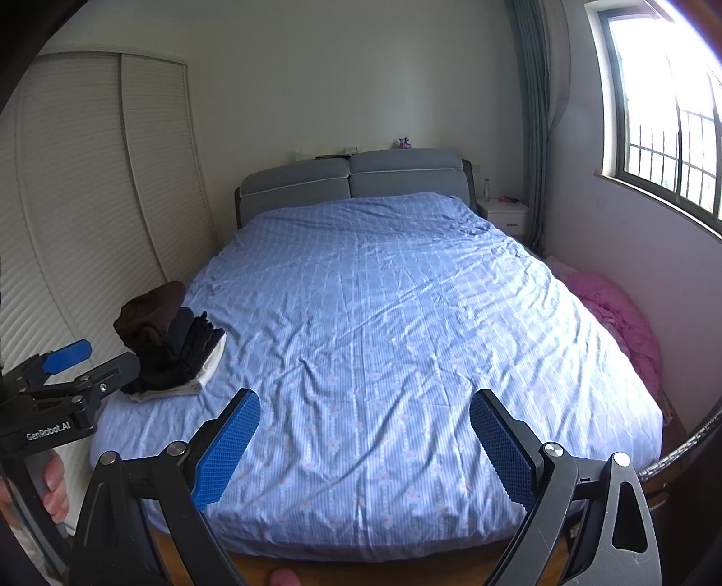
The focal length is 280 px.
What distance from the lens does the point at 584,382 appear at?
1.754ft

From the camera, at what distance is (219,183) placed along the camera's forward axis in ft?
7.016

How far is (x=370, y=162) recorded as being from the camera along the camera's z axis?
1907 millimetres

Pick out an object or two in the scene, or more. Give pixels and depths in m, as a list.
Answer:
- white nightstand [503,214]: 2.004 m

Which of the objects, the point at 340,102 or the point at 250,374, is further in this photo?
the point at 340,102

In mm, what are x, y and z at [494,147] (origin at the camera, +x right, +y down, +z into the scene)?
(1150, -1446, 1962)

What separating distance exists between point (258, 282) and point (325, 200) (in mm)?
1053

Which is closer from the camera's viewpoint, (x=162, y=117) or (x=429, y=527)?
(x=429, y=527)

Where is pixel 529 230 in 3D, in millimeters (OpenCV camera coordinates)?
(1424, -694, 2029)

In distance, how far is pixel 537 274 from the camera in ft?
3.195

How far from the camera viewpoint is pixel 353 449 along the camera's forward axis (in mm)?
516

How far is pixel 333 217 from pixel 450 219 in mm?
713

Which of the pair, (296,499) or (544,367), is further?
(544,367)

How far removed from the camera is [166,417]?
596 millimetres

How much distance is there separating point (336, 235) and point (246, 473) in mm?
1263

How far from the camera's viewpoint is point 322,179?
1.920 m

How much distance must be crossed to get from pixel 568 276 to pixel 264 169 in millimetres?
2558

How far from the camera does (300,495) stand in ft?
1.476
